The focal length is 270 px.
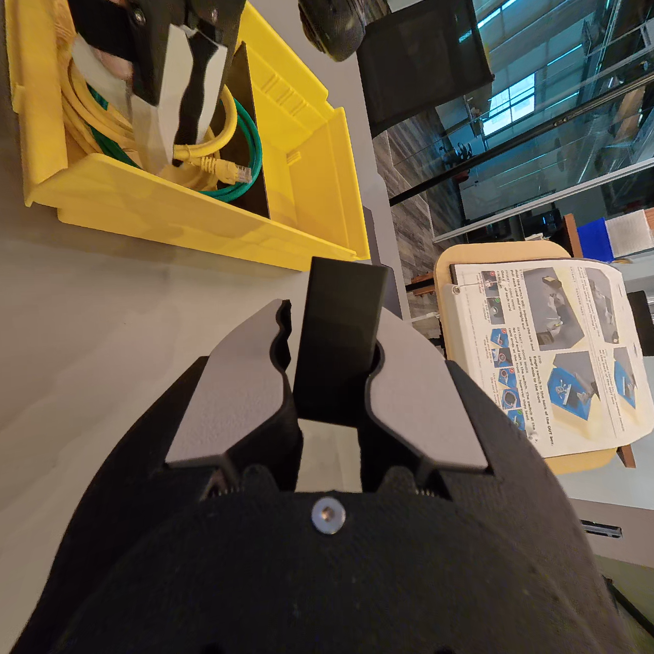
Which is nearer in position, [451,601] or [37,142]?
[451,601]

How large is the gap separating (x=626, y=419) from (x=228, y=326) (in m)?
0.582

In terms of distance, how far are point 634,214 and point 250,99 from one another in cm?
175.8

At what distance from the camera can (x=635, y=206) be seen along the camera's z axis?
11.350ft

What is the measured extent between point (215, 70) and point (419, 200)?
4.247m

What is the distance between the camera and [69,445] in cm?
17.9

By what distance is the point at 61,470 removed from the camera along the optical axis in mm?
174

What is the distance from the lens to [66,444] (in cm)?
17.8

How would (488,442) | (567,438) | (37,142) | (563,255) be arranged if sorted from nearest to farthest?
(488,442) < (37,142) < (567,438) < (563,255)

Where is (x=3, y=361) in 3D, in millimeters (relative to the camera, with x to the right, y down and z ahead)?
(-193, 21, 163)

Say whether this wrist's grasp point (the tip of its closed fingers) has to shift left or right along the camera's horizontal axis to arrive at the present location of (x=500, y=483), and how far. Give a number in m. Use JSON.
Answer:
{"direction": "right", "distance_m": 0.036}

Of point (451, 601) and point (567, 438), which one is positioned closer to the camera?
point (451, 601)

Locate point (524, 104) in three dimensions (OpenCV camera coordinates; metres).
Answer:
(3.319, -3.744, 4.622)

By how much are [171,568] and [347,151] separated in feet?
1.390

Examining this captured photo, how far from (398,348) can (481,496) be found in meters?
0.049

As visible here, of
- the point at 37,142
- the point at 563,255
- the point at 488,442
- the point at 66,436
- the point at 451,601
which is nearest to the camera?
the point at 451,601

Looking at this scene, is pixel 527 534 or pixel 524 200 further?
pixel 524 200

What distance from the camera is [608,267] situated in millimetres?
490

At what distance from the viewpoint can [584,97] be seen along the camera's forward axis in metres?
3.881

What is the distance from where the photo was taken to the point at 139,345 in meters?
0.221

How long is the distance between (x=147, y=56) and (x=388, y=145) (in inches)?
144.32

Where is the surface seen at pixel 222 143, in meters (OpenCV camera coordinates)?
(-0.086, -0.151, 0.226)

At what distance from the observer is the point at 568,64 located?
4.196 m

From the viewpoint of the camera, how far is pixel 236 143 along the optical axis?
285 millimetres

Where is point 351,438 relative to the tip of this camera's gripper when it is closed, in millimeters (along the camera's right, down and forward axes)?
(38, 183, 282)

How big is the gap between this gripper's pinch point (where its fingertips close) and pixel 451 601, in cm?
11.6

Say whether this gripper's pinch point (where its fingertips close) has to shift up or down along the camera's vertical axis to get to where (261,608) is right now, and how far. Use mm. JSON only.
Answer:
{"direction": "down", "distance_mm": 50}
